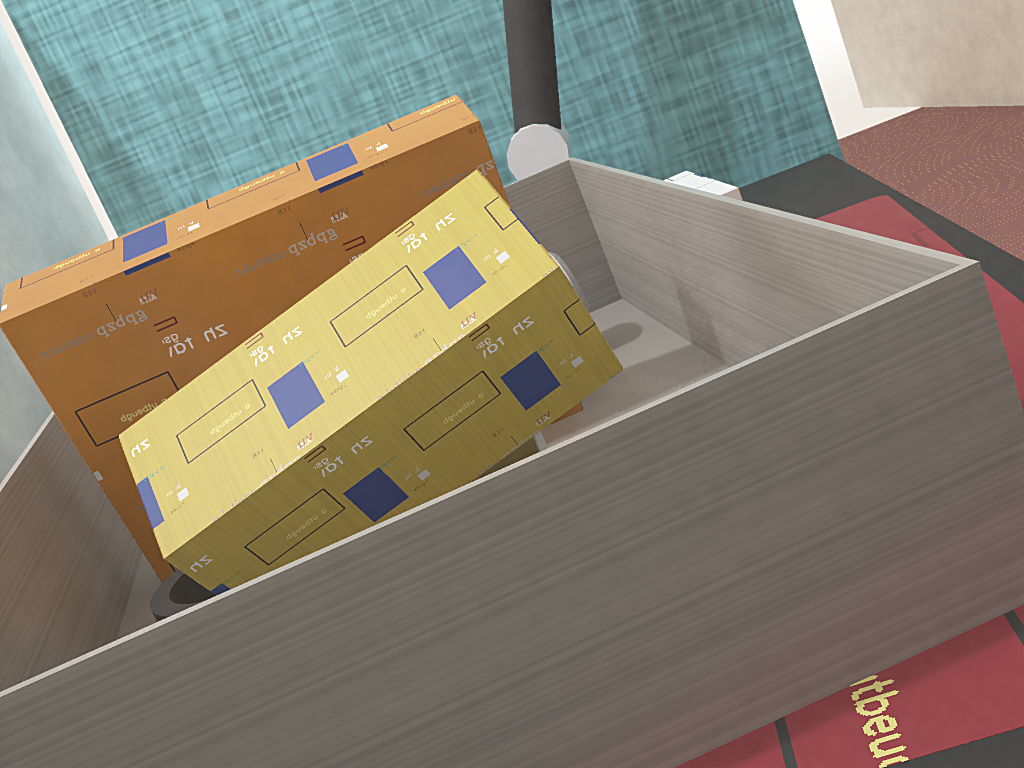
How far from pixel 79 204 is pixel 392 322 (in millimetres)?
843

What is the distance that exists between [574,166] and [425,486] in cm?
49.5

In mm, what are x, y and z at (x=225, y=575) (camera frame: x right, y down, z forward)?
(-112, 75, 505)

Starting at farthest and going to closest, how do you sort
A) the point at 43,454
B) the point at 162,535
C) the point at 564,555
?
the point at 43,454 → the point at 162,535 → the point at 564,555

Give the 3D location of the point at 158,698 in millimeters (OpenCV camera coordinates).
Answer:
(-108, 96, 394)

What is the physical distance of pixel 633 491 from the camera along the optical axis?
1.332 ft

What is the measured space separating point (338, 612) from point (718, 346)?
0.424 m

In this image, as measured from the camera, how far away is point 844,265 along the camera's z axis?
1.680 feet

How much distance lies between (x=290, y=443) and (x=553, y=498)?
0.131 m

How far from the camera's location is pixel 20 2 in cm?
119.6

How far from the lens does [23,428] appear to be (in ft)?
3.221

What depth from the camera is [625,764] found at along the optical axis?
0.427m

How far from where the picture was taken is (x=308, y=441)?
48.6 centimetres

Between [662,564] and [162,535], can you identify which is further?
[162,535]

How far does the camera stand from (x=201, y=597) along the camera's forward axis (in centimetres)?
72.8

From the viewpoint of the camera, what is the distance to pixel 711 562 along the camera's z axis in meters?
0.416

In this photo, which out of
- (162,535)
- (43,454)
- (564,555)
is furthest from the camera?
(43,454)

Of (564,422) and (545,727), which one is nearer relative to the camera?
(545,727)

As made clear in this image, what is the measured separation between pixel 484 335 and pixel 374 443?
60mm

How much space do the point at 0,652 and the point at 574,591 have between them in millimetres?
301

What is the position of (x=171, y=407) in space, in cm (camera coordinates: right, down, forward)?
(-14.0, 1.0, 52.7)

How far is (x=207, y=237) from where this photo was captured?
2.246 ft

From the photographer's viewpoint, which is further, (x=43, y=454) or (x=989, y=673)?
(x=43, y=454)
